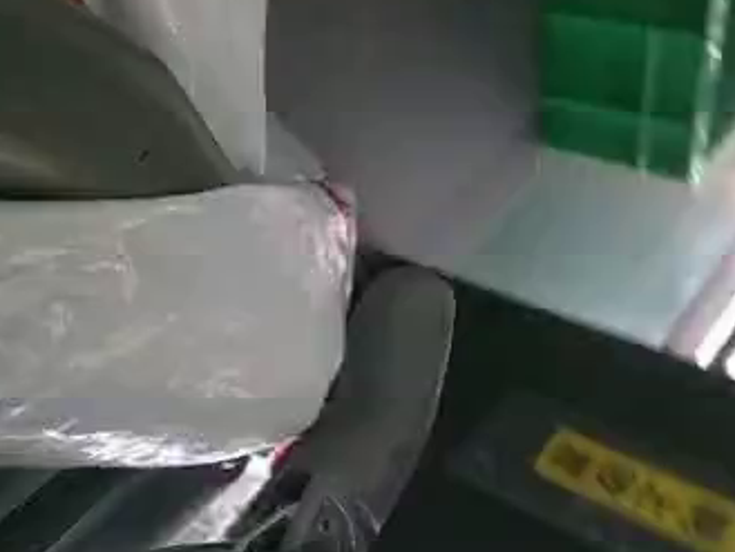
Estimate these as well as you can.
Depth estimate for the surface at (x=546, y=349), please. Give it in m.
Looks like 0.388 metres.
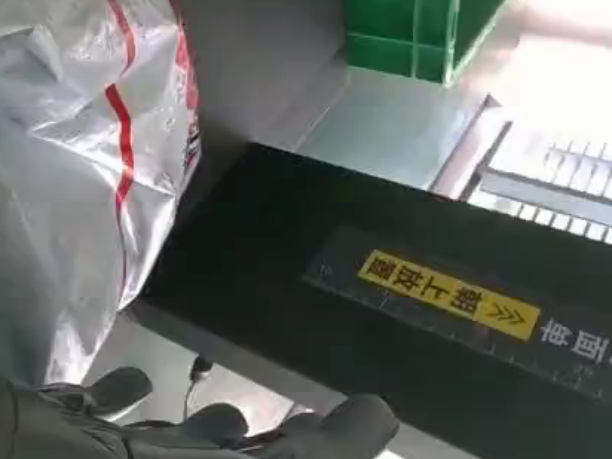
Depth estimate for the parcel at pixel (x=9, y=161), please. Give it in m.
Looks like 0.180 metres.
